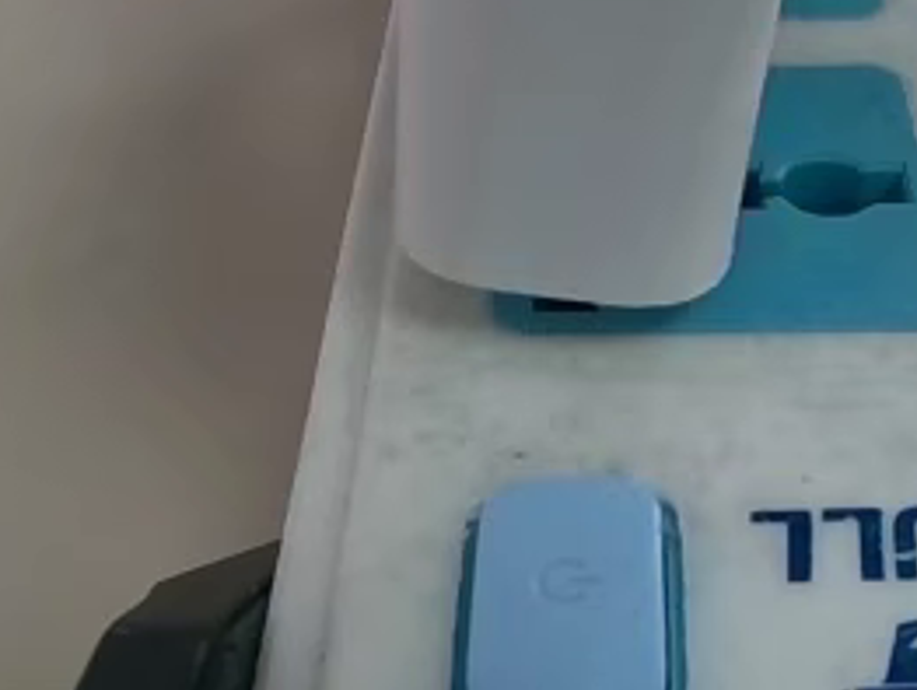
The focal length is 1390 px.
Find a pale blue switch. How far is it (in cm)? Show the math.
Pixel: (565, 663)
Edges: (467, 625), (666, 625)
Size in the image = 666 - 467 = 199 px
Real size ≈ 1.1 cm
Distance = focal length × real size / size in the image = 1390 × 1.1 / 199 = 7.7 cm
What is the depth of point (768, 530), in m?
0.087
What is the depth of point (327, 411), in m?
0.097
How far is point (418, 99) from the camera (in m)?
0.091
